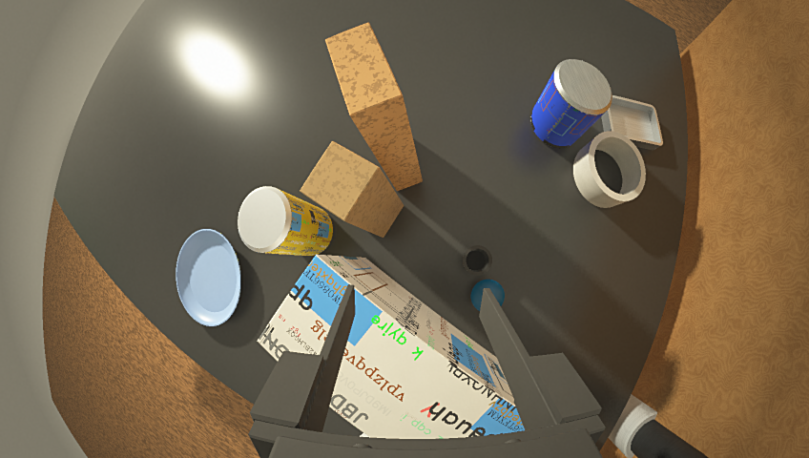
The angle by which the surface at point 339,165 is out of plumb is 90 degrees.
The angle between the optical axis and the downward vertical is 9 degrees.
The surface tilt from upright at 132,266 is 90 degrees.
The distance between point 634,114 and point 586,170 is 0.176 m.
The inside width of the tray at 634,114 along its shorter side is 0.062 m.
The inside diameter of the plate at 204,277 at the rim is 0.146 m.
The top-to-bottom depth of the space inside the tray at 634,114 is 0.017 m.
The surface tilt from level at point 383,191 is 90 degrees.
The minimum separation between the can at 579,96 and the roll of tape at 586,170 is 0.014 m.
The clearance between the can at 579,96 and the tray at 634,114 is 0.047 m.
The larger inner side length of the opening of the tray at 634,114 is 0.095 m.
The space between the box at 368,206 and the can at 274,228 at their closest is 0.029 m.
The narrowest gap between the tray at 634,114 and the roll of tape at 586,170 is 0.011 m.
